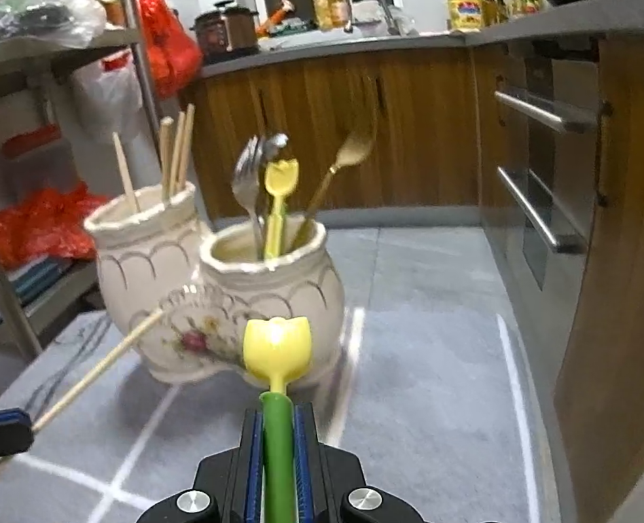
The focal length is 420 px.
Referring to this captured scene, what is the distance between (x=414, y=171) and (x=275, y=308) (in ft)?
4.907

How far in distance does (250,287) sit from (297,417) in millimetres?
134

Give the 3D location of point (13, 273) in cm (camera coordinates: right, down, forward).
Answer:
(-50.4, 0.3, 55.2)

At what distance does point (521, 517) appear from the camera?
0.163 m

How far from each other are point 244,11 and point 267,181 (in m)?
1.702

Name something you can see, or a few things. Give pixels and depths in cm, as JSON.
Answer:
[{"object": "cream ceramic double holder", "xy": [212, 284], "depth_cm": 24.8}, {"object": "yellow fork", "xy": [277, 202], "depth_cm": 27.9}, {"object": "gold spoon", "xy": [345, 161], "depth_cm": 26.7}, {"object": "yellow-headed fork", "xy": [278, 345], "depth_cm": 13.6}]

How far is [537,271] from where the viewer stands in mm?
869

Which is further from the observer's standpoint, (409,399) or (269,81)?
(269,81)

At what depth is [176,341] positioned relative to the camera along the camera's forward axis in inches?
10.42

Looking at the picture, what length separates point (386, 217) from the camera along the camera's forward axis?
5.694 feet

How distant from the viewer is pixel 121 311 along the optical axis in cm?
25.5

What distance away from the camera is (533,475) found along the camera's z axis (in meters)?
0.185

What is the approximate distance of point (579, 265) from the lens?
2.013ft

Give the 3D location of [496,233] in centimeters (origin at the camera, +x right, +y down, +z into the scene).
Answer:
(60.3, -11.0, 135.6)

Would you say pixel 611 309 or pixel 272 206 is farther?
pixel 611 309

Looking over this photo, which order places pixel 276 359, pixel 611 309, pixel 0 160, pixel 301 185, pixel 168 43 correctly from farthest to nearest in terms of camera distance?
1. pixel 301 185
2. pixel 168 43
3. pixel 0 160
4. pixel 611 309
5. pixel 276 359

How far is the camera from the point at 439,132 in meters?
1.530

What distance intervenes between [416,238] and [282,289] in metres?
1.460
